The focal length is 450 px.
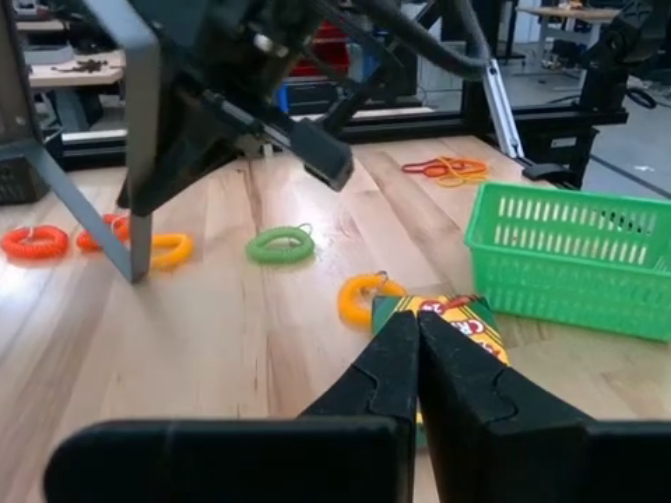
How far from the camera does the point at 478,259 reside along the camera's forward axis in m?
0.280

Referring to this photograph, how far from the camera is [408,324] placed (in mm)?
95

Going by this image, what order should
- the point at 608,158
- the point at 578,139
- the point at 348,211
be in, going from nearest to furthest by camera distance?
1. the point at 348,211
2. the point at 578,139
3. the point at 608,158

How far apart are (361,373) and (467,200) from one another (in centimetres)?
42.2

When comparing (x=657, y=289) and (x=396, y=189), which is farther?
(x=396, y=189)

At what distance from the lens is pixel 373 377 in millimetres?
71

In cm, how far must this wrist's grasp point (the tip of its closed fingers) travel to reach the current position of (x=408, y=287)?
23.3

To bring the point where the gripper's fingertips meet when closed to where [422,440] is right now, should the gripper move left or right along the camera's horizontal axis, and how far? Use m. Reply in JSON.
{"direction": "right", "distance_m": 0.024}

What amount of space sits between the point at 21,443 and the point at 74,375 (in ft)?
0.153

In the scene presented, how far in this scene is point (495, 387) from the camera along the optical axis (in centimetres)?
6.5

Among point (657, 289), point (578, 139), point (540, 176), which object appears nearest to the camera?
point (657, 289)

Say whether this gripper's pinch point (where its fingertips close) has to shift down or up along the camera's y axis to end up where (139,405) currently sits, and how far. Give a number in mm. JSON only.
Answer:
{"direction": "down", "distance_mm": 65}

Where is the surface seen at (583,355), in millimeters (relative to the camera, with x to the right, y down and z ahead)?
(153, 64, 265)

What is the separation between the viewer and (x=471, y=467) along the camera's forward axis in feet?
0.203

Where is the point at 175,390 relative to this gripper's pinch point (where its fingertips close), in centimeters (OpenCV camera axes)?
(-11.0, 5.9, 15.7)

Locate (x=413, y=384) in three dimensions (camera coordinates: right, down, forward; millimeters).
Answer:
(12, 21, 70)

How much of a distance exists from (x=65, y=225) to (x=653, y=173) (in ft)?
10.394

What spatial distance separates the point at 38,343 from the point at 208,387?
129 millimetres

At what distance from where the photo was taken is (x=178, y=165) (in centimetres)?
26.1

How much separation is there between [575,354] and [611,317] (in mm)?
34

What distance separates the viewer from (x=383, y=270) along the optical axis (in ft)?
1.177

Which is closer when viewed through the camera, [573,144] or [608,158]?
[573,144]

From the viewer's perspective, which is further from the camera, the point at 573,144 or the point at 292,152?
the point at 573,144

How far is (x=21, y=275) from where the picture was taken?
0.381 m

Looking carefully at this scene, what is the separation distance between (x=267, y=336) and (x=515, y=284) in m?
0.164

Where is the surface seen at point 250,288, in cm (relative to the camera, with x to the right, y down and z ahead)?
(-6.3, 2.8, 34.8)

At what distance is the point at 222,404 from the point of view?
253mm
